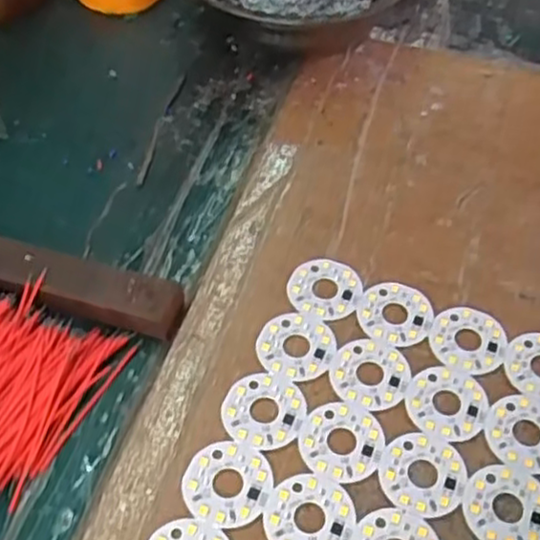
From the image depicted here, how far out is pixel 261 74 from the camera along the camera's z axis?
390 millimetres

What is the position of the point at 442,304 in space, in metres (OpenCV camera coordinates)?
(0.072, 0.015, 0.291)

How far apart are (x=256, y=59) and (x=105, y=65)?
3.22 inches

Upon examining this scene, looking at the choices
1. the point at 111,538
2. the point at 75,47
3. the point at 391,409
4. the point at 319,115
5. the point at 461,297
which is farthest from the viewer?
the point at 75,47

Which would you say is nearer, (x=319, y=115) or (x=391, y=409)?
(x=391, y=409)

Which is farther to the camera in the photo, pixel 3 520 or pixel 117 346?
pixel 117 346

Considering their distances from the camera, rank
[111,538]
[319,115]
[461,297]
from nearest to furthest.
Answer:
[111,538]
[461,297]
[319,115]

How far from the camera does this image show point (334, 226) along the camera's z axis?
31.6cm

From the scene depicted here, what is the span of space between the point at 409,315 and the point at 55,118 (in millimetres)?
205

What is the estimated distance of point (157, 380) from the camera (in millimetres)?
269

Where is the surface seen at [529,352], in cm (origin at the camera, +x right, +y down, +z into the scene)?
(10.3, 3.3, 27.5)

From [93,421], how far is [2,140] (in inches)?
6.49

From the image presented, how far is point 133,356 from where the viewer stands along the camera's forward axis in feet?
0.916

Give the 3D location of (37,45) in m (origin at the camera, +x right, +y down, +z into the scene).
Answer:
(-0.127, -0.123, 0.404)

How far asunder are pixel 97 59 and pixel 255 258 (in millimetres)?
169

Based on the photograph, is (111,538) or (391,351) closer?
(111,538)

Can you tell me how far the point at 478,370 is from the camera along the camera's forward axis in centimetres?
27.0

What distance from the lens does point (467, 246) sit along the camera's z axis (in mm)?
312

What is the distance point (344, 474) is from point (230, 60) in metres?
0.247

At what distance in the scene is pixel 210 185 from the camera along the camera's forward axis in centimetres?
33.8

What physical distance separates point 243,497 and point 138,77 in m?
0.242

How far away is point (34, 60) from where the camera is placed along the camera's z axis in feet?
1.295

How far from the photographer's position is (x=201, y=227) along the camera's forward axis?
12.70 inches
